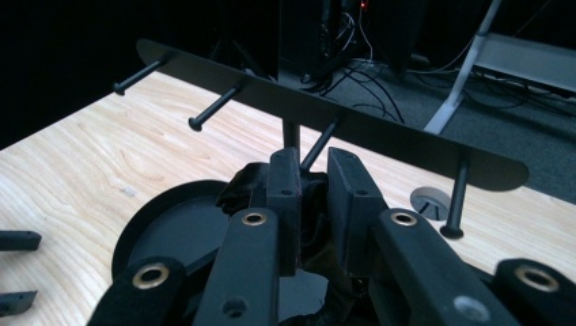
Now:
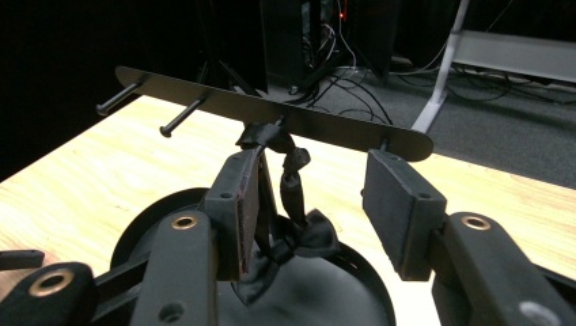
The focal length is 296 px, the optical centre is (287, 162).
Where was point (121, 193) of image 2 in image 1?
[127, 176]
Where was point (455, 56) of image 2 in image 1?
[478, 59]
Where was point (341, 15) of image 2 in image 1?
[363, 5]
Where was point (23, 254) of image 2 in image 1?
[19, 235]
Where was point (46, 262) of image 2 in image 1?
[44, 246]
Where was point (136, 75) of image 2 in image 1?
[161, 51]
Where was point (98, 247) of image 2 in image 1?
[99, 234]
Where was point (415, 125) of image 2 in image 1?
[427, 127]
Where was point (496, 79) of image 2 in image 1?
[514, 87]
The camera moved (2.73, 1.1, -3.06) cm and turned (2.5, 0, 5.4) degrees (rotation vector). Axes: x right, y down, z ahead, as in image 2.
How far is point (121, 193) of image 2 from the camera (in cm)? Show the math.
In image 1: (127, 176)
Lens distortion: small
With the camera's turn undone = (127, 176) rotated by (-2.5, 0, -5.4) degrees = (129, 204)
Shift in y = 204 - 193 = 11 px
Pixels from centre = 204 - 162 = 42 px
Depth = (focal length * move down - pixels from centre * move ahead) / shift = (296 * 1.1 - 42 * (-3.06)) / 11 = (325.6 - (-128.52)) / 11 = 454.12 / 11 = 41.3 cm
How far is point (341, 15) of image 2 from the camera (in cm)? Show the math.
In image 1: (363, 5)
Lens distortion: small
With the camera's turn undone = (363, 5) rotated by (-2.5, 0, -5.4) degrees = (347, 15)
Shift in x = 347 - 341 = 6 px, too small to triangulate
Estimated depth ≈ 173.5 cm
